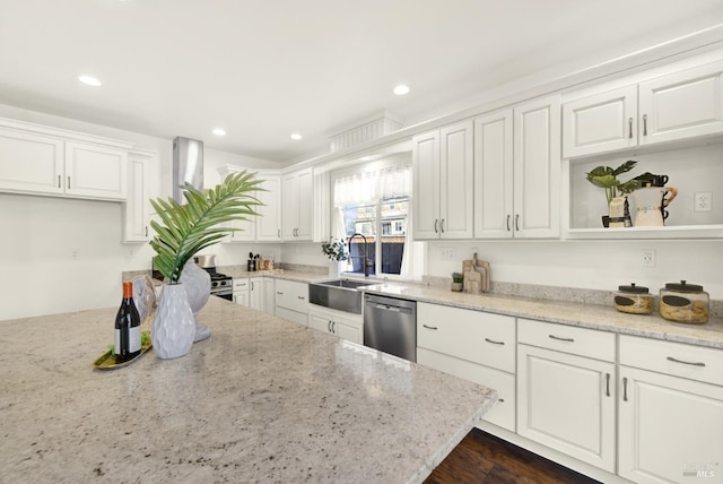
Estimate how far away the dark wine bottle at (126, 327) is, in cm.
111.4
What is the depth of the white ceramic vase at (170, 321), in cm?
112.0
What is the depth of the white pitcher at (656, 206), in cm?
185.1
